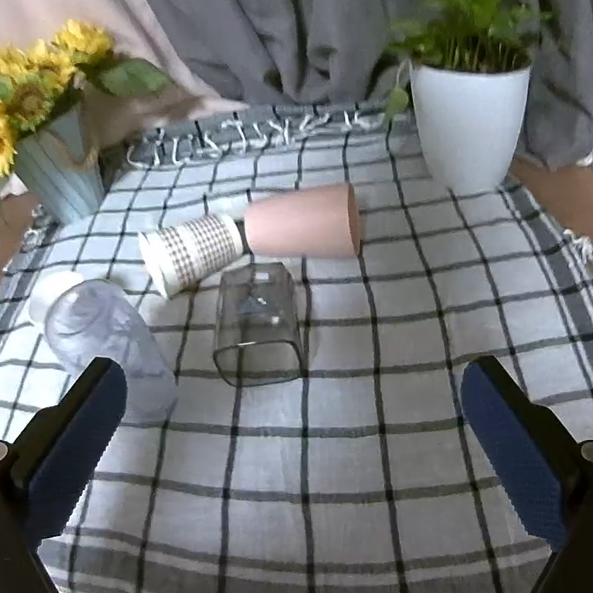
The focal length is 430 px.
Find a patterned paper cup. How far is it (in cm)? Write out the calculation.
Pixel: (178, 255)
Edges: (185, 222), (200, 279)
Size in the image = sqrt((200 - 185)^2 + (279 - 222)^2) = 59 px
Actual size ≈ 5.9 cm
Depth = focal length * actual size / size in the image = 430 * 5.9 / 59 = 43.0 cm
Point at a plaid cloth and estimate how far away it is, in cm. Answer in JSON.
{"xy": [339, 497], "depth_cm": 25.9}
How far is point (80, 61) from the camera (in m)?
0.470
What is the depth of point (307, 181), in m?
0.559
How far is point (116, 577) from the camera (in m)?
0.222
